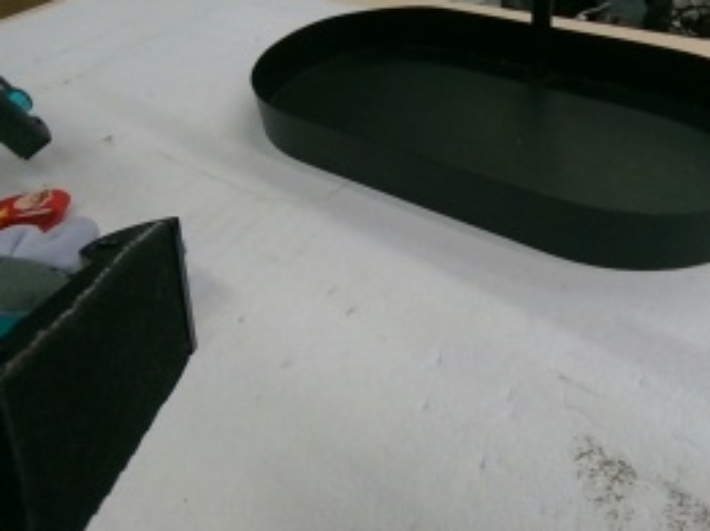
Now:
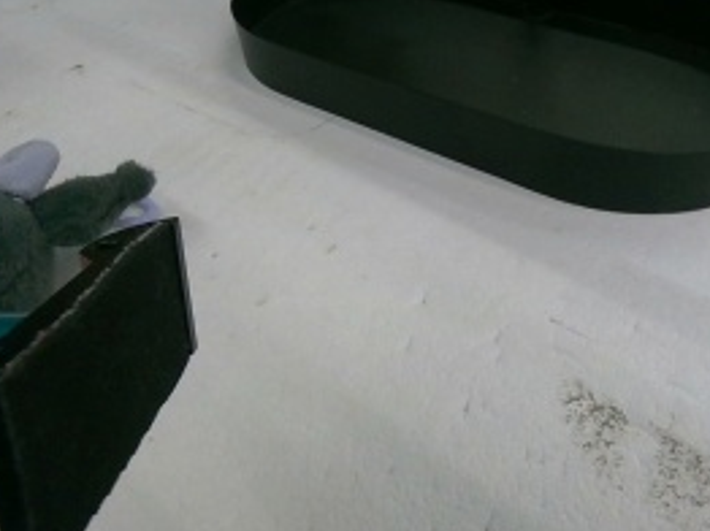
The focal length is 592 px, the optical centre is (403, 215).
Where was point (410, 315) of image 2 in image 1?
[427, 375]
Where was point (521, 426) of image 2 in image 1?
[535, 482]
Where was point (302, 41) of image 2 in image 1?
[317, 109]
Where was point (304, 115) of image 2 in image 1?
[322, 180]
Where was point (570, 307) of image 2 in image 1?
[578, 364]
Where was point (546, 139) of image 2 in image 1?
[549, 203]
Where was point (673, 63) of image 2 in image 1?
[670, 121]
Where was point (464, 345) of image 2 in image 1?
[479, 403]
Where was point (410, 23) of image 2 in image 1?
[419, 88]
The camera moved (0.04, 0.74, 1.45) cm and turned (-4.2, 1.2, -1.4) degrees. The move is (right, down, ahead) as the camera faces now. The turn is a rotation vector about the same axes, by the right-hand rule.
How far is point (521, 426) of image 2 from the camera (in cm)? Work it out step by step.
Match in image 1: (535, 482)
Lens distortion: small
With the camera's turn undone = (535, 482) rotated by (4.2, -1.2, 1.4) degrees = (513, 433)
Shift in x = 513 - 521 = -8 px, too small to triangulate
Depth by eye ≈ 16.5 cm
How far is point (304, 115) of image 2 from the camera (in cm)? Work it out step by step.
Match in image 1: (322, 180)
Lens distortion: small
With the camera's turn undone = (322, 180) rotated by (4.2, -1.2, 1.4) degrees = (310, 134)
Shift in y = 134 - 115 = 19 px
Pixels from centre = 134 - 215 = -81 px
Depth = (focal length · move down - pixels from centre · move ahead) / shift = (592 · 0.74 - (-81) · 1.45) / 19 = (438.08 - (-117.45)) / 19 = 555.53 / 19 = 29.2 cm
